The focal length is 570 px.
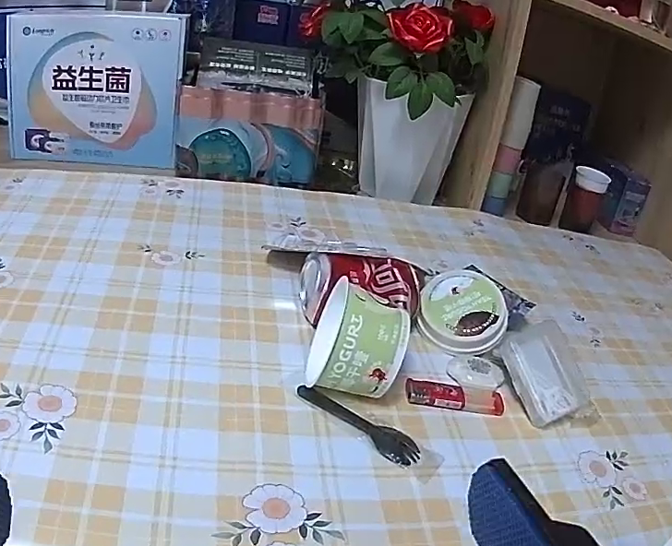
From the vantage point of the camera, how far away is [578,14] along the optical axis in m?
0.773

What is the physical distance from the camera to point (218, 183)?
74.5cm

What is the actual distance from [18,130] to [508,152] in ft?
2.496

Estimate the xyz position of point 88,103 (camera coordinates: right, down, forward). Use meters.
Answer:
(-0.360, -0.259, 0.764)

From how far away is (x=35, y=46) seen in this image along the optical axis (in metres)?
0.705

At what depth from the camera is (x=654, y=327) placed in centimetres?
65.5

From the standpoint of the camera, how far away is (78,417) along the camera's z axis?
0.350 m

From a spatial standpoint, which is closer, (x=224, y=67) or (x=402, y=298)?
(x=402, y=298)

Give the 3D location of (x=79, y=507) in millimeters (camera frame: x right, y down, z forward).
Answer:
(-147, 139, 288)

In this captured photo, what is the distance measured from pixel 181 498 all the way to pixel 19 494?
10.0 centimetres

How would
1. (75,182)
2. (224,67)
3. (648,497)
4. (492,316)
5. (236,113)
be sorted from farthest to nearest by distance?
(224,67), (236,113), (75,182), (492,316), (648,497)

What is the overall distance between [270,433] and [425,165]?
1.812ft

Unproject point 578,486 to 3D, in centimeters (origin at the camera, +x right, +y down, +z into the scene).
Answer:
(19.5, 16.0, 39.4)

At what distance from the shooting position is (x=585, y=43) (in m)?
1.061

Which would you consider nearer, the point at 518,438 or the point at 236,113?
the point at 518,438

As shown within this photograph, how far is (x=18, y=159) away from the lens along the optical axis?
0.788 meters

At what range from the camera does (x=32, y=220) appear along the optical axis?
569 millimetres

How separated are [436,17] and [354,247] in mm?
316

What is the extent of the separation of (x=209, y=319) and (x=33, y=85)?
0.535 metres

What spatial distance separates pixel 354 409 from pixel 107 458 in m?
0.184

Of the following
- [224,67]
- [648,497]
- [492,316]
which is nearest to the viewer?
[648,497]

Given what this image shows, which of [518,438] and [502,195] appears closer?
[518,438]

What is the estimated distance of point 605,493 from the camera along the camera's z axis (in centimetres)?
39.1
